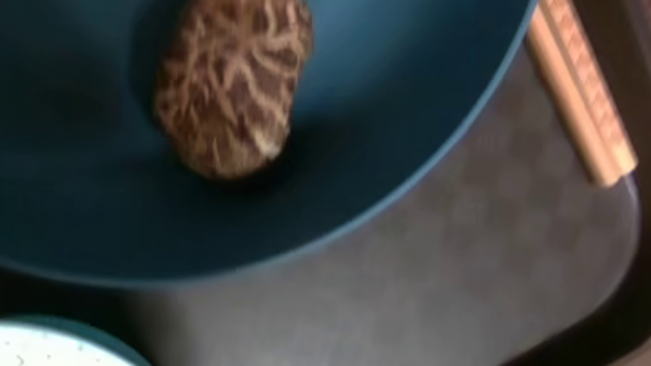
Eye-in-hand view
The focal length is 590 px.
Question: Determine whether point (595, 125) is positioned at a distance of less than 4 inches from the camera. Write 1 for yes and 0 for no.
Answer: 0

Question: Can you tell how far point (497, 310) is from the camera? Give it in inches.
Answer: Around 8.4 inches.

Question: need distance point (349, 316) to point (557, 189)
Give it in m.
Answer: Around 0.084 meters.

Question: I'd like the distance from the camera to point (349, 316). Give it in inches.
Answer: Around 7.8 inches.

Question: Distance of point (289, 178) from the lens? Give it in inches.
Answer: Around 6.8 inches.

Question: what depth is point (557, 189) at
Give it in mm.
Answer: Around 215 millimeters.

